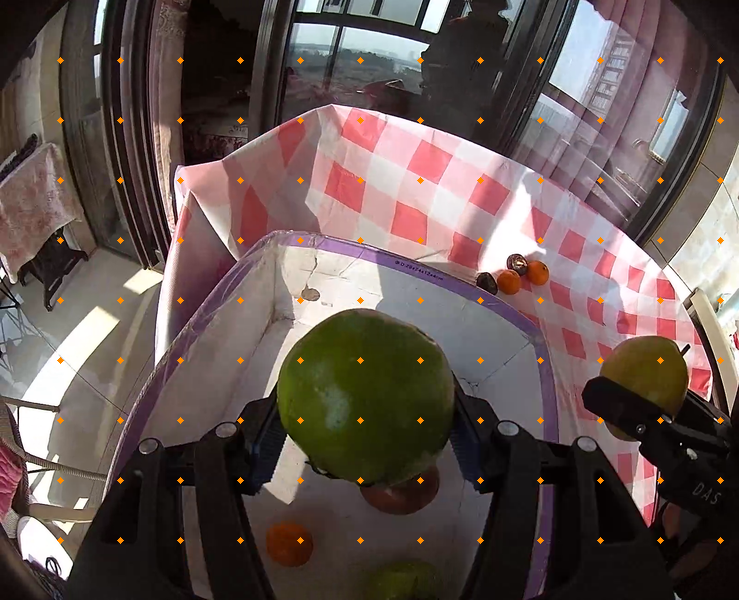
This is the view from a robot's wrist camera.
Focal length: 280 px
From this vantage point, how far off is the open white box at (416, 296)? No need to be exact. 24 centimetres
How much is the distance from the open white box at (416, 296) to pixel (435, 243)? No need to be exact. 20 centimetres
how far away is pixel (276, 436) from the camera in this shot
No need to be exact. 8 centimetres
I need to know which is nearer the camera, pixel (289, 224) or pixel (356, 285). pixel (356, 285)
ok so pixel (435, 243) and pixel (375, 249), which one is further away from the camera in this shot pixel (435, 243)
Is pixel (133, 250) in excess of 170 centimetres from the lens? nope
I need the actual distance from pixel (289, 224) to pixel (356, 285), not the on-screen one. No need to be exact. 11 centimetres
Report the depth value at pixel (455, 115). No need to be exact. 50 centimetres
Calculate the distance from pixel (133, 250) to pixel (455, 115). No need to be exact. 146 centimetres
